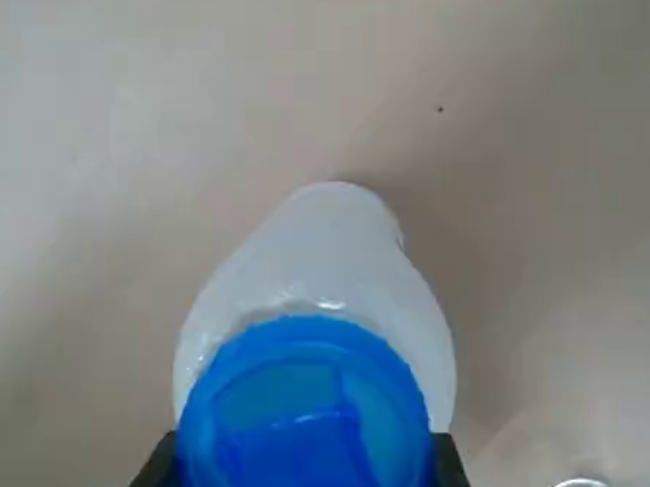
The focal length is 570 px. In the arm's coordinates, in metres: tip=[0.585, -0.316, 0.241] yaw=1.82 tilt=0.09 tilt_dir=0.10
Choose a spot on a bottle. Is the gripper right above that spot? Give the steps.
Bottle: pixel (315, 378)
Where the gripper would land: (312, 455)
Offset right in the picture: about 0.003 m
Offset up in the picture: about 0.031 m
Picture right, in the arm's axes = (cos(yaw), sin(yaw)) = (cos(1.82), sin(1.82)) = (-0.247, 0.969)
Picture up, in the arm's axes = (-sin(yaw), cos(yaw)) = (-0.969, -0.247)
Move = offset right * picture right + offset up * picture up = 0.003 * (-0.247, 0.969) + 0.031 * (-0.969, -0.247) = (-0.031, -0.005) m
Goal = tip + move = (0.585, -0.316) + (-0.031, -0.005) = (0.554, -0.321) m
Distance to move = sqrt((-0.031)^2 + (-0.005)^2) = 0.031 m
Lined up (within 0.02 m)? 0.031 >= 0.02, so no
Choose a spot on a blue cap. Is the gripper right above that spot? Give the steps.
Blue cap: pixel (305, 437)
Where the gripper would land: (312, 455)
Offset right in the picture: about 0.001 m
Offset up in the picture: about 0.020 m
Picture right, in the arm's axes = (cos(yaw), sin(yaw)) = (cos(1.82), sin(1.82)) = (-0.247, 0.969)
Picture up, in the arm's axes = (-sin(yaw), cos(yaw)) = (-0.969, -0.247)
Move = offset right * picture right + offset up * picture up = 0.001 * (-0.247, 0.969) + 0.020 * (-0.969, -0.247) = (-0.020, -0.004) m
Goal = tip + move = (0.585, -0.316) + (-0.020, -0.004) = (0.565, -0.320) m
Distance to move = sqrt((-0.020)^2 + (-0.004)^2) = 0.02040 m
Lined up (within 0.02 m)? 0.02040 >= 0.02, so no
